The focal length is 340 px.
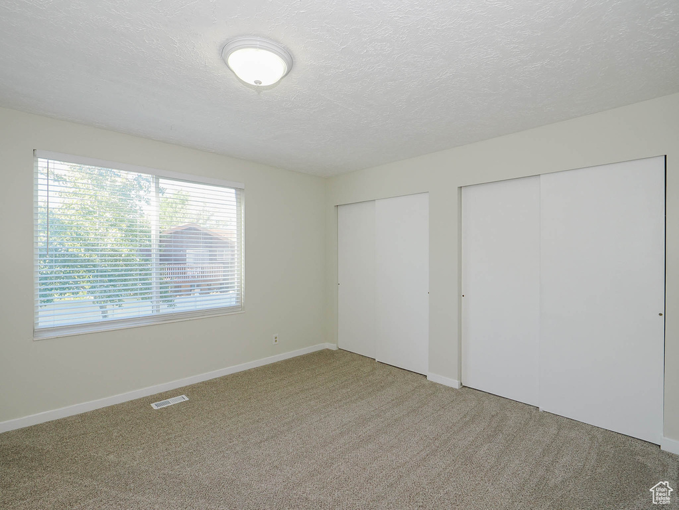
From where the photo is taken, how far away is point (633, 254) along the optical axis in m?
2.66

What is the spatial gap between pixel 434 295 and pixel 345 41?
9.22ft

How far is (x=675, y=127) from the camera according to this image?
245 centimetres

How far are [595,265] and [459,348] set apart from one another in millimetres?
1522

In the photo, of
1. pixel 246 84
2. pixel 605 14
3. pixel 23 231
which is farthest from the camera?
pixel 23 231

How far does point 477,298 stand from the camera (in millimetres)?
3617

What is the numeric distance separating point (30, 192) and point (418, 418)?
3834mm

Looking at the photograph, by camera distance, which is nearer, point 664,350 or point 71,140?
point 664,350

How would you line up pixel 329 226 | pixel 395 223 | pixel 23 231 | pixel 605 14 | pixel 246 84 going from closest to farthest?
pixel 605 14
pixel 246 84
pixel 23 231
pixel 395 223
pixel 329 226

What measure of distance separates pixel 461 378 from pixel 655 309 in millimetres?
1830

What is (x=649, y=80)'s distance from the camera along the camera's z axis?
2277 millimetres

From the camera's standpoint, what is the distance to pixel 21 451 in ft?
8.01

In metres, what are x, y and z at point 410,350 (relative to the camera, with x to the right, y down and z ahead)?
(0.88, 1.19, 4.22)

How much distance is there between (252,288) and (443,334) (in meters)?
2.39

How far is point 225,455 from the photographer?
2441 millimetres

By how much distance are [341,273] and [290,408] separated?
2286mm

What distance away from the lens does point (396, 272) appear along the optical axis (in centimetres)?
438

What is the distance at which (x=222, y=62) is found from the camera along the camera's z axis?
2062 mm

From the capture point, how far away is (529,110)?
9.03 ft

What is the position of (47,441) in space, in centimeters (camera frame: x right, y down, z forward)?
(-222, 141, 258)

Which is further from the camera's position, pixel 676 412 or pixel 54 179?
pixel 54 179

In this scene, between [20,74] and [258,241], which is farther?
[258,241]

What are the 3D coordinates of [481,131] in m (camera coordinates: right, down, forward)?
(1.35, -1.17, 3.22)
